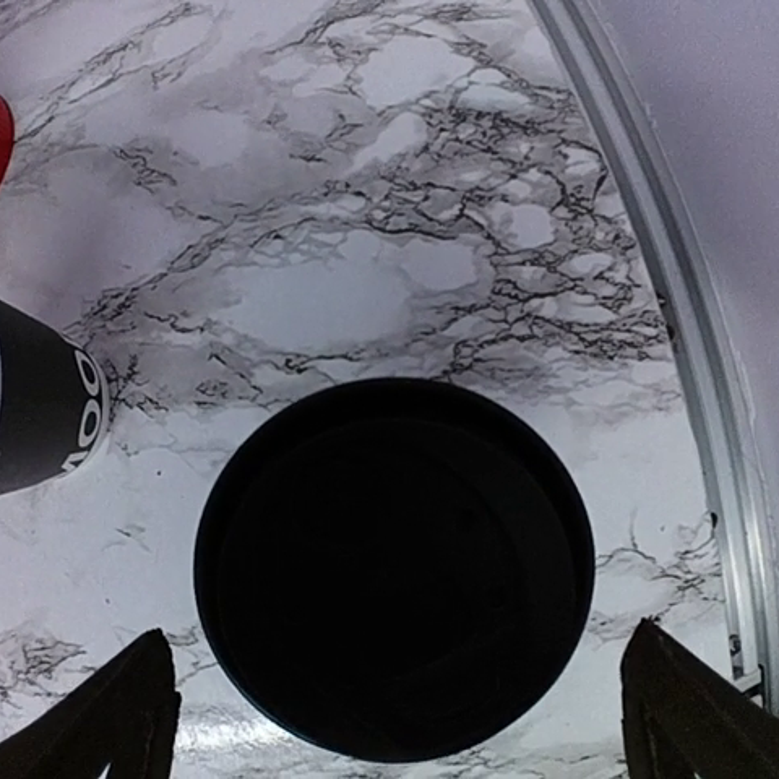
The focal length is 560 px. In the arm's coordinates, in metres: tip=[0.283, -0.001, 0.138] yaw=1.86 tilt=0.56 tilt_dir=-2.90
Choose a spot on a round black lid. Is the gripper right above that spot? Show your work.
Round black lid: at (395, 559)
Spot straight below the gripper: (397, 643)
Gap right in the picture ≈ -0.001 m
Gap up in the picture ≈ 0.019 m
Picture right, in the arm's axes = (cos(yaw), sin(yaw)) = (cos(1.86), sin(1.86)) = (-0.285, 0.958)
Picture up, in the arm's axes = (-sin(yaw), cos(yaw)) = (-0.958, -0.285)
Move = gap right · picture right + gap up · picture up = -0.001 · (-0.285, 0.958) + 0.019 · (-0.958, -0.285) = (-0.018, -0.006) m
Goal = tip + move = (0.283, -0.001) + (-0.018, -0.006) = (0.265, -0.007) m
Length of the move = √((-0.018)² + (-0.006)²) = 0.019 m
Lined up (within 0.02 m)? 0.019 < 0.02, so yes
